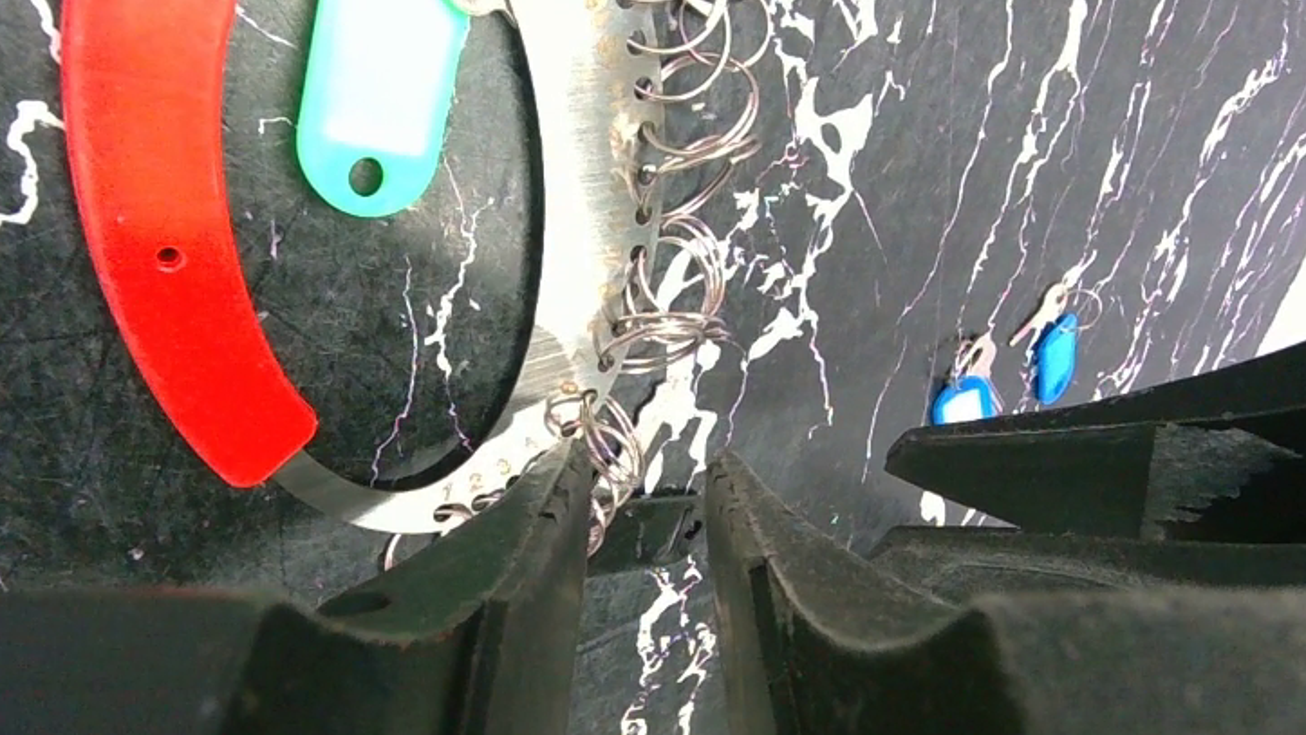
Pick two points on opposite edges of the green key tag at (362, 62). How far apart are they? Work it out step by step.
Physical span ≈ 2.2 cm
Edge pixels: (307, 53), (455, 78)
Span in the image = √((455 − 307)² + (78 − 53)²) = 150 px
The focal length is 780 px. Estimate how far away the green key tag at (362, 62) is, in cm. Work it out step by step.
Depth = focal length × physical span / span in the image = 780 × 2.2 / 150 = 11.4 cm
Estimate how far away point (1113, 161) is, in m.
0.281
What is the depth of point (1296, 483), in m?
0.157
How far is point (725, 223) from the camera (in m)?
0.176
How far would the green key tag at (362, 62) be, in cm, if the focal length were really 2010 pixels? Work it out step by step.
Depth = focal length × physical span / span in the image = 2010 × 2.2 / 150 = 29.5 cm
